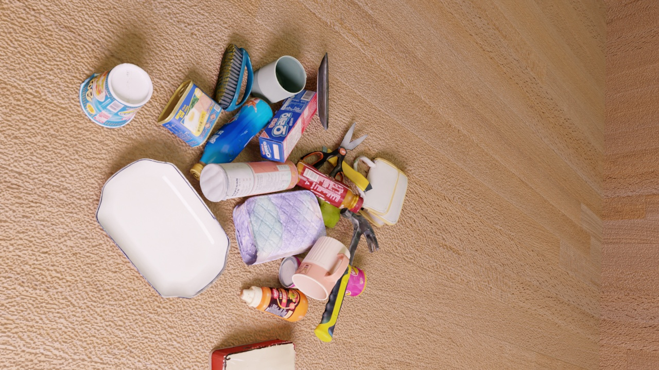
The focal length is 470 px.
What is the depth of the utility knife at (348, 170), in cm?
117.8
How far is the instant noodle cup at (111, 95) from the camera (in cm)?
78.7
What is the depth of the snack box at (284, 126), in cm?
102.1
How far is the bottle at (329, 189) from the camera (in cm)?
106.7
